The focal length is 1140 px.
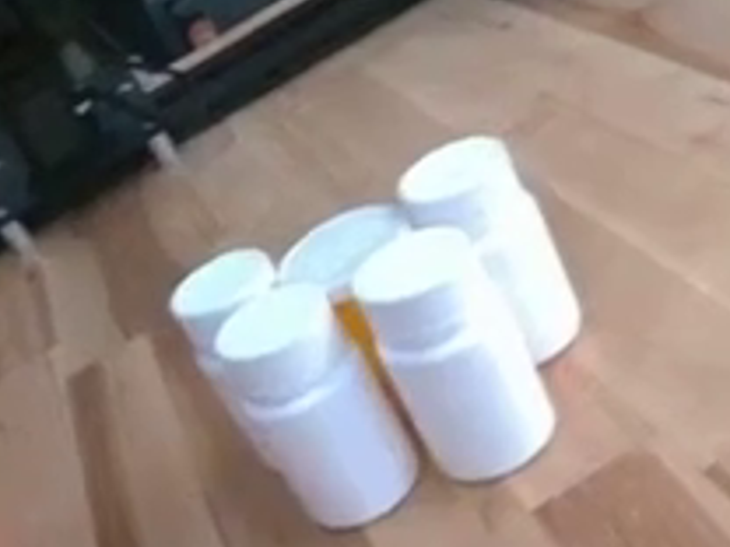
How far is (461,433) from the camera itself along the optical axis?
334mm

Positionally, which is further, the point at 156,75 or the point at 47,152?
the point at 156,75

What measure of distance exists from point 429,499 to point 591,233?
0.139m

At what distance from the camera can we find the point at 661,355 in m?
0.360

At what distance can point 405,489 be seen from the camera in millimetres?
352

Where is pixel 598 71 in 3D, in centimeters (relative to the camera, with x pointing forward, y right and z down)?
(55.6, 10.9, -9.3)

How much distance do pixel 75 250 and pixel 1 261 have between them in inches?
2.82

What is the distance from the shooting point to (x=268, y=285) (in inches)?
14.37

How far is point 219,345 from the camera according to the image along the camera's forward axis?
334mm

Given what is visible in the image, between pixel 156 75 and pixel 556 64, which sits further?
pixel 156 75

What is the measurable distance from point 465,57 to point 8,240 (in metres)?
0.303

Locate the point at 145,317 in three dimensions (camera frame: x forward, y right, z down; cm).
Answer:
(55.2, -10.7, 2.2)

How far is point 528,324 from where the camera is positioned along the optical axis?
37.0 centimetres

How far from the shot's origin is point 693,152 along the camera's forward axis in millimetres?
455

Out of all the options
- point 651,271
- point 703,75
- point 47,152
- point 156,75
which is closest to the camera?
point 651,271

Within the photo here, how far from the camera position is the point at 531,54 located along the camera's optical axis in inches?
23.94

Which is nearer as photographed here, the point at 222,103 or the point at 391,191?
the point at 391,191

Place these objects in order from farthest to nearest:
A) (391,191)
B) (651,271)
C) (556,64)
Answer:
1. (556,64)
2. (391,191)
3. (651,271)

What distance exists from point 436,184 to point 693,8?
0.862 feet

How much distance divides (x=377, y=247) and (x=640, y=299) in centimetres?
9.6

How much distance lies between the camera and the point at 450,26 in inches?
27.56

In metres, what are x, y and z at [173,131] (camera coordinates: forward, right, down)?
(0.750, -0.124, -0.090)

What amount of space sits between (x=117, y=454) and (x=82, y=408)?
57 millimetres
